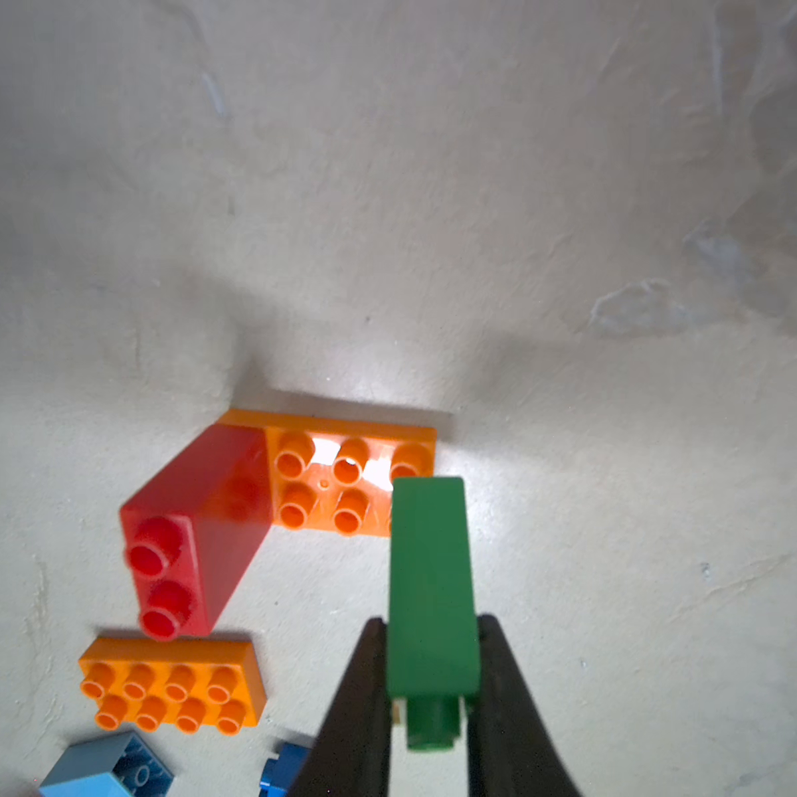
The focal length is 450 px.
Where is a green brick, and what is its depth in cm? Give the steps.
Pixel: (428, 573)
Edge pixels: (388, 615), (476, 615)
Size in the image = 476 - 388 = 88 px
Actual size ≈ 1.6 cm
Depth = focal length · actual size / size in the image = 450 · 1.6 / 88 = 8.2 cm
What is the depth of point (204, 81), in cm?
10.8
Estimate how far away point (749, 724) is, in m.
0.17
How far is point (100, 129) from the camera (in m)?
0.11
